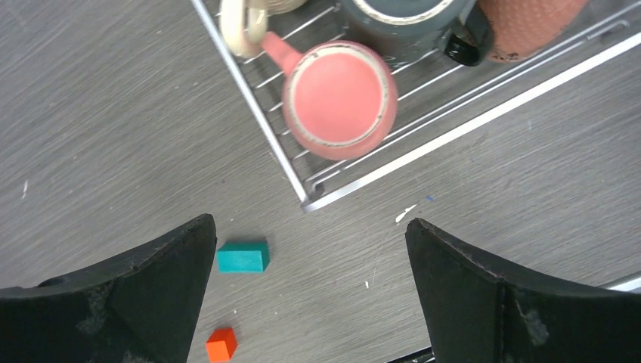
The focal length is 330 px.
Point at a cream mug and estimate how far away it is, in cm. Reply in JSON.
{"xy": [243, 41], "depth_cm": 22.2}
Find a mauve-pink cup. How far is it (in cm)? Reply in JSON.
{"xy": [339, 88], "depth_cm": 18.0}
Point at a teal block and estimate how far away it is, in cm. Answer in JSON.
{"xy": [243, 257], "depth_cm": 34.2}
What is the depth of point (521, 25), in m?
0.204
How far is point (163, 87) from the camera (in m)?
0.345
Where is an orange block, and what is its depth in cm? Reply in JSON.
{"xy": [221, 344], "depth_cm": 36.6}
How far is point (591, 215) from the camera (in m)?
0.315
